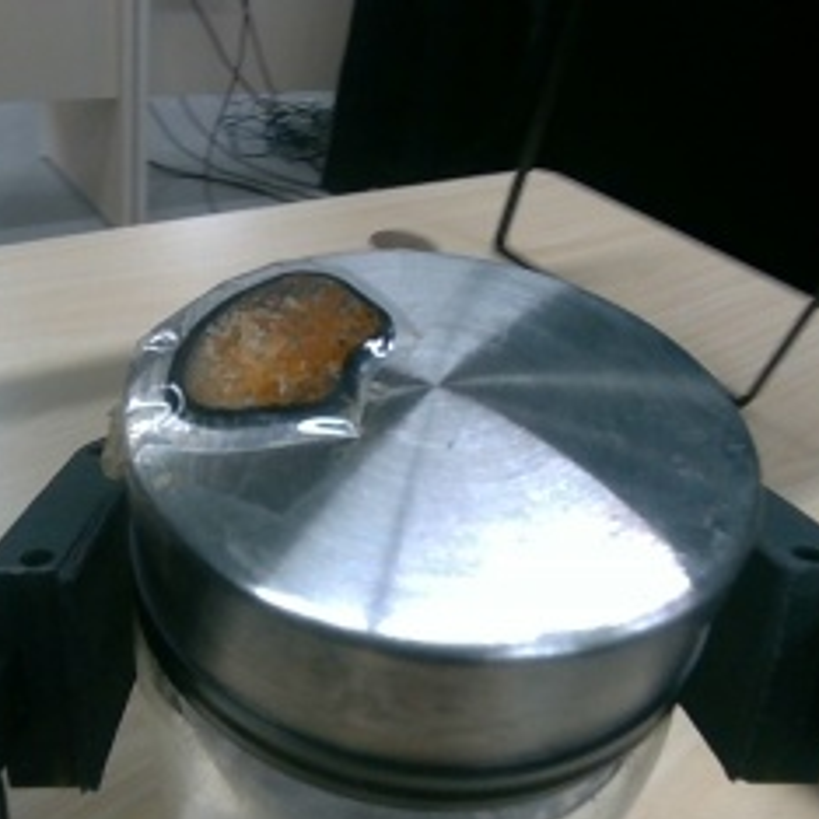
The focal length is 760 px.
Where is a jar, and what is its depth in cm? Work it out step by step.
Pixel: (435, 463)
Edge pixels: (133, 542), (749, 549)
Span in the image = √((749 − 133)² + (549 − 542)²) = 616 px
Physical span ≈ 5.6 cm
Distance from the camera = focal length × physical span ÷ span in the image = 760 × 5.6 ÷ 616 = 6.9 cm
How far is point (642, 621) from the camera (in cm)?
6.1
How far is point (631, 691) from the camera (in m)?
0.065
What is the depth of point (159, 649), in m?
0.075
